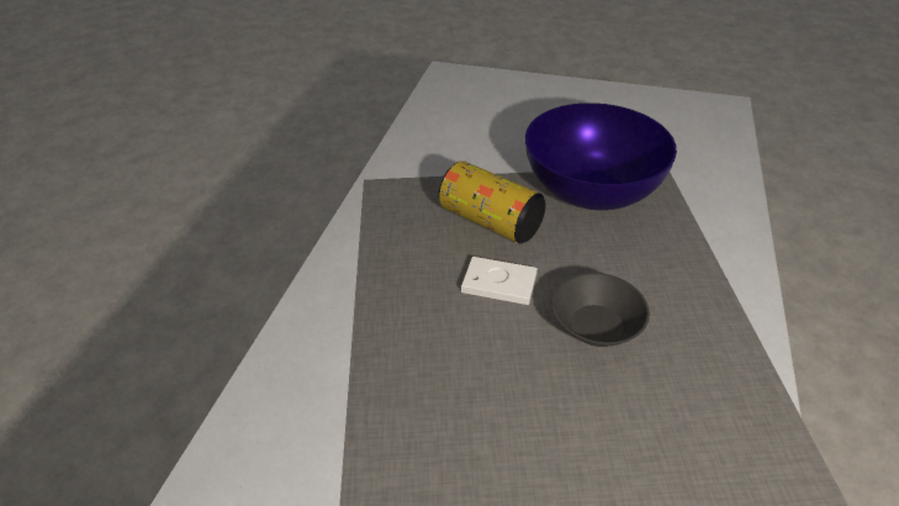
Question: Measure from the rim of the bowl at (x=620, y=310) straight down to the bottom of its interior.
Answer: 1 inch.

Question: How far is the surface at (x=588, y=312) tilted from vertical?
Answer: 89°.

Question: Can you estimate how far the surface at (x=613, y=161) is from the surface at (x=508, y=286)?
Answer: 11 inches.

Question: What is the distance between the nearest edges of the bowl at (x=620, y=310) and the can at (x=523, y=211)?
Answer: 4 inches.

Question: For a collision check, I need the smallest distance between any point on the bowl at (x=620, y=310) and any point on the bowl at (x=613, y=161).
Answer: 4 inches.

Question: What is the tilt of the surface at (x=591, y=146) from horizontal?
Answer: 47°.

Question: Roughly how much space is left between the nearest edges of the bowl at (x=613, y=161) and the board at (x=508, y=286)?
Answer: 4 inches.

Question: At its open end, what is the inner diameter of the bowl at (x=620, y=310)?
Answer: 4 inches.

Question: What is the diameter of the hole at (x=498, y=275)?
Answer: 1 inch.

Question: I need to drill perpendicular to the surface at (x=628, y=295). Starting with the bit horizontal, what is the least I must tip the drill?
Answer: 34°.

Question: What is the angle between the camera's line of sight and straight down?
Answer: 47°.

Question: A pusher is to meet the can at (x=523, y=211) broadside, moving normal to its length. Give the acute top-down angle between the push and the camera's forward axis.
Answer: 38°.

